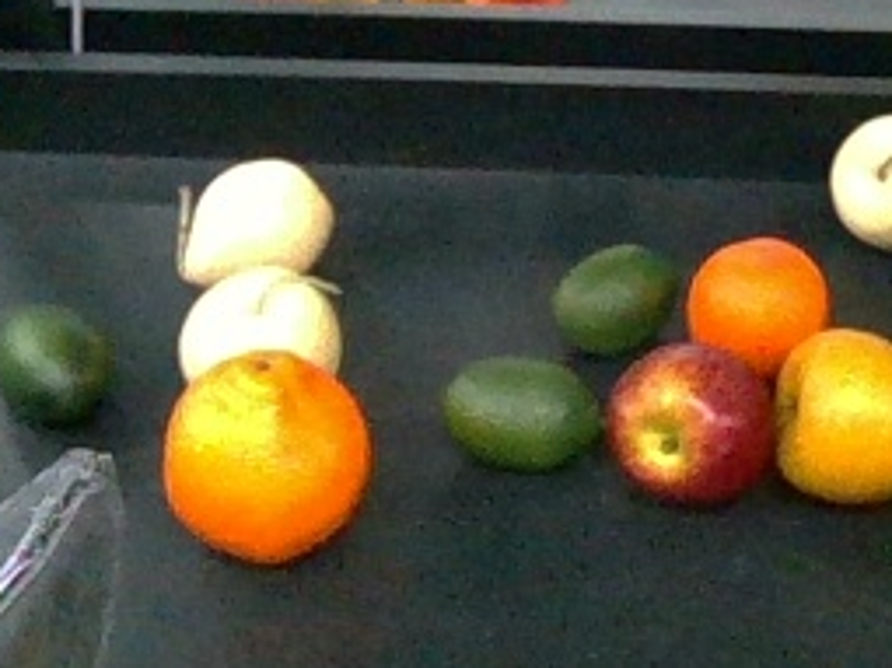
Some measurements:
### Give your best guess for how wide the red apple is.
approximately 80 mm

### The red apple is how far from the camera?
approximately 669 mm

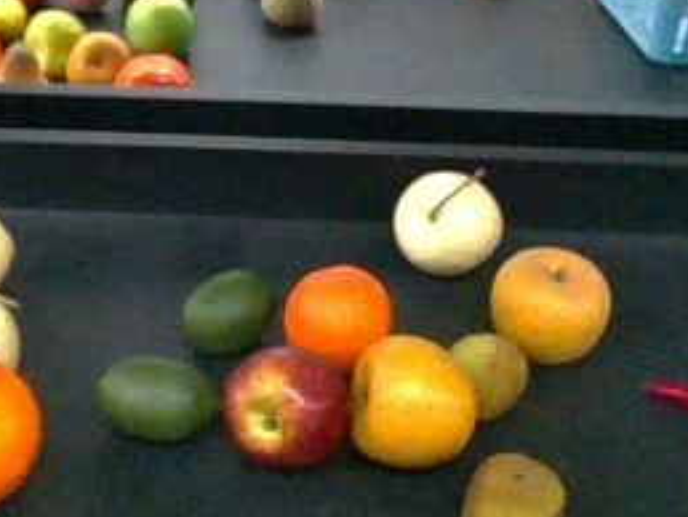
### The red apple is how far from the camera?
approximately 668 mm

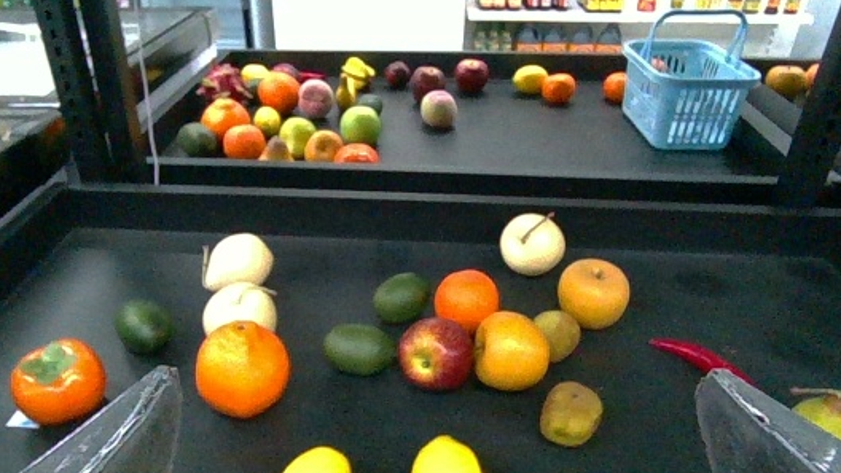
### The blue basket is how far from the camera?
approximately 1235 mm

